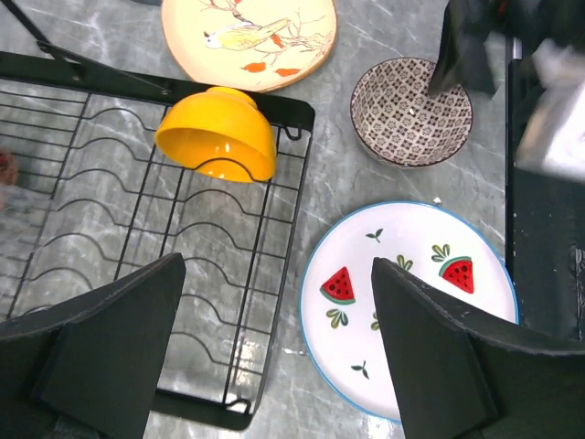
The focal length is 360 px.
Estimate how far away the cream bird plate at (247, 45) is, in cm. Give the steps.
True size ≈ 18.4 cm
Opposite edges: (168, 45), (332, 45)
Size in the image = 332 - 168 = 164 px
Depth = focal length × true size / size in the image = 360 × 18.4 / 164 = 40.4 cm
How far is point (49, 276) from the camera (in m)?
0.37
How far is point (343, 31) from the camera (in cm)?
43.5
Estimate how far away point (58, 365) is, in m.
0.07
